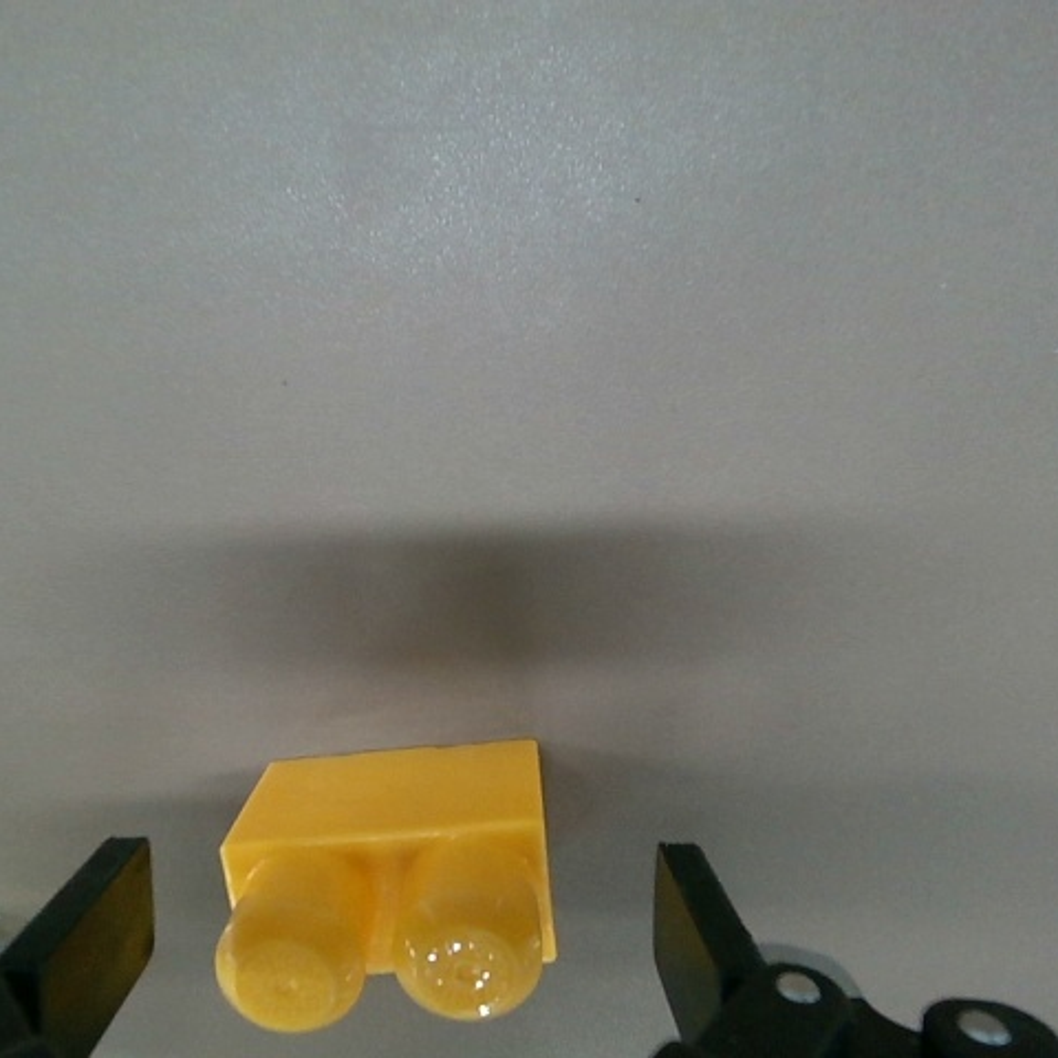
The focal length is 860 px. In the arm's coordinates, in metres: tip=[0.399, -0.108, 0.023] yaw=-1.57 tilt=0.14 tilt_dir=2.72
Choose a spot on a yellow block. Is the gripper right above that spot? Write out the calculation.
Yellow block: pixel (406, 814)
Spot straight below the gripper: (407, 861)
Gap right in the picture ≈ 0.000 m
Gap up in the picture ≈ 0.006 m
Picture right, in the arm's axes = (cos(yaw), sin(yaw)) = (cos(-1.57), sin(-1.57)) = (0.001, -1.000)
Picture up, in the arm's axes = (-sin(yaw), cos(yaw)) = (1.000, 0.001)
Move = gap right × picture right + gap up × picture up = 0.000 × (0.001, -1.000) + 0.006 × (1.000, 0.001) = (0.006, 0.000) m
New position = tip + move = (0.399, -0.108) + (0.006, 0.000) = (0.405, -0.108) m
Distance to move = √(0.006² + 0.000²) = 0.006 m
Lined up (within 0.02 m)? 0.006 < 0.02, so yes
